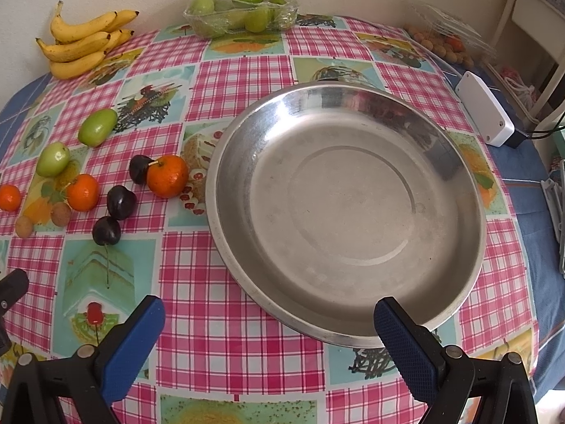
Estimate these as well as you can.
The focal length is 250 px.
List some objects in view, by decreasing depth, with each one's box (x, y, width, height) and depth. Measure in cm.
1. yellow banana: [115, 29, 19, 18], 34.6 cm
2. green jujube fruit: [244, 6, 28, 27], 29.9 cm
3. green jujube fruit: [192, 13, 36, 26], 29.4 cm
4. green jujube fruit: [226, 10, 22, 20], 29.3 cm
5. green jujube fruit: [78, 108, 40, 39], 22.3 cm
6. round metal basin: [207, 82, 279, 266], 20.4 cm

